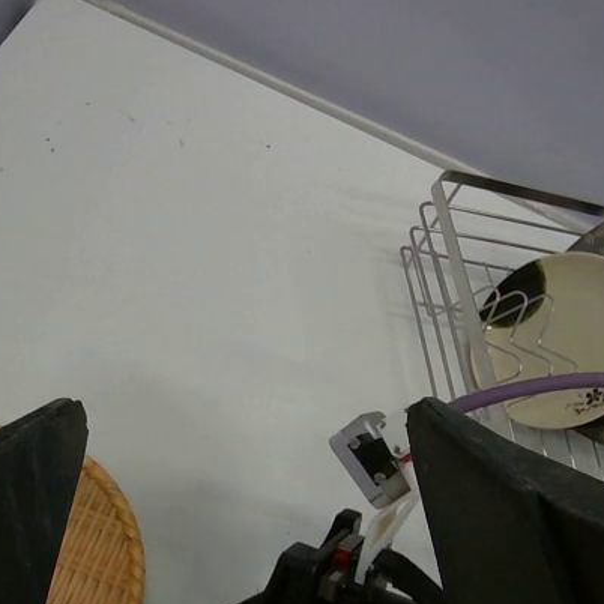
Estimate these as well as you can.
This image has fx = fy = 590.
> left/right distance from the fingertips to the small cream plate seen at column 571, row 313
10.0 inches to the right.
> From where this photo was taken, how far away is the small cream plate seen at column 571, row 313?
Roughly 19.0 inches.
